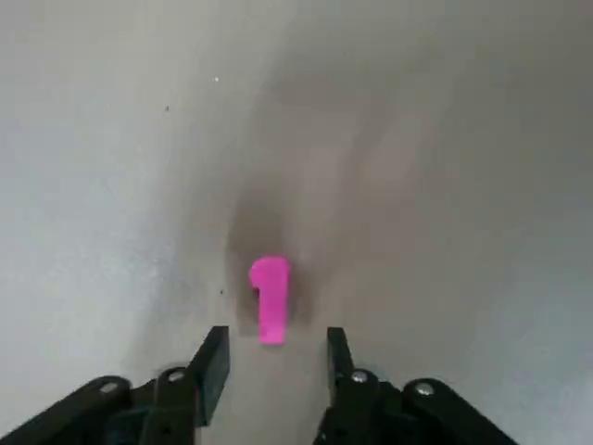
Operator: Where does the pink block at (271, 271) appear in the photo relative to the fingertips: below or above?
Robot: above
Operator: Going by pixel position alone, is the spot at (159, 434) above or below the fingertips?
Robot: below
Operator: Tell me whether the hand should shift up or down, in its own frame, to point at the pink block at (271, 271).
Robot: up
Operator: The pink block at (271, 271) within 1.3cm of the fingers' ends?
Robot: nope
